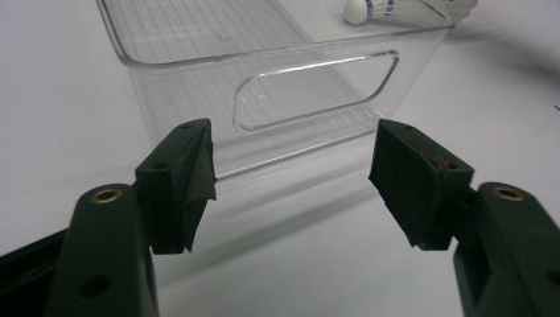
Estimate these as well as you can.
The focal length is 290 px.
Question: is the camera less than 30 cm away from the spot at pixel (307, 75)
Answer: Yes.

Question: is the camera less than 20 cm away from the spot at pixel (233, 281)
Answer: Yes.

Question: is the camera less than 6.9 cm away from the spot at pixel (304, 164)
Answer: No.

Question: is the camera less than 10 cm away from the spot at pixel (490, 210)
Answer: Yes.

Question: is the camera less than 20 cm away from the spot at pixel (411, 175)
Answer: Yes.

